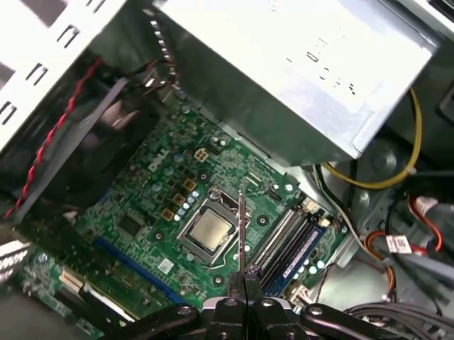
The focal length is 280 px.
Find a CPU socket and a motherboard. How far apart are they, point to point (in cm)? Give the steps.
CPU socket: pixel (207, 235), depth ~ 27.8 cm
Motherboard: pixel (153, 247), depth ~ 28.2 cm
Offset in the image plane ~ 5.6 cm
Depth offset = 28.2 - 27.8 = 0.4 cm
Total distance = sqrt(offset in the image plane**2 + depth offset**2) = sqrt(5.6**2 + 0.4**2) = 5.6 cm
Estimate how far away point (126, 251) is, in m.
0.281
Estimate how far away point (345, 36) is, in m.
0.148
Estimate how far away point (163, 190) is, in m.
0.283
